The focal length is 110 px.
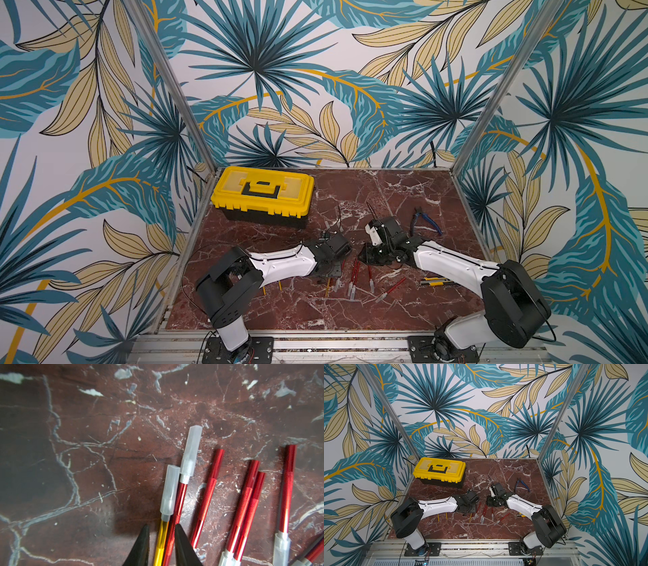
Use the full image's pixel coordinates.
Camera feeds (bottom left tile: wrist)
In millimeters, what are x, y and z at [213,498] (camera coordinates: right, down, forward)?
(55, 33, 118)

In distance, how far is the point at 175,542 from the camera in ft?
0.29

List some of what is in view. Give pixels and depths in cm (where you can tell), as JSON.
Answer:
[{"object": "red knife", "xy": [172, 529]}, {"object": "yellow knife", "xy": [160, 542], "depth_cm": 10.9}]

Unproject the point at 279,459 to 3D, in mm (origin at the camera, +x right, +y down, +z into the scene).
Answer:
(133, -6, 126)

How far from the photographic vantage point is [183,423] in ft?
0.33

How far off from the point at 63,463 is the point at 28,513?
48mm

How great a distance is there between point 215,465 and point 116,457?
0.09m

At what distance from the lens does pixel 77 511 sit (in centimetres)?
9.7

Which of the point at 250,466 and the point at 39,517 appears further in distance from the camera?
the point at 250,466

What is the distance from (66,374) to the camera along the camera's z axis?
8.3 centimetres

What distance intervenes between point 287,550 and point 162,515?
0.514 ft

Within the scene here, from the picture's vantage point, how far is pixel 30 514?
0.09 m

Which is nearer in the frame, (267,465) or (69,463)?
(69,463)

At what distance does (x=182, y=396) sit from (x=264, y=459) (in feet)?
0.36

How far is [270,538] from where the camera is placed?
14.0cm

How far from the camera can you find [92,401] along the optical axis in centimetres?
8.8

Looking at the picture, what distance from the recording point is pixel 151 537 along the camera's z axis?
0.11 m

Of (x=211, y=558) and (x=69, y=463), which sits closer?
(x=69, y=463)
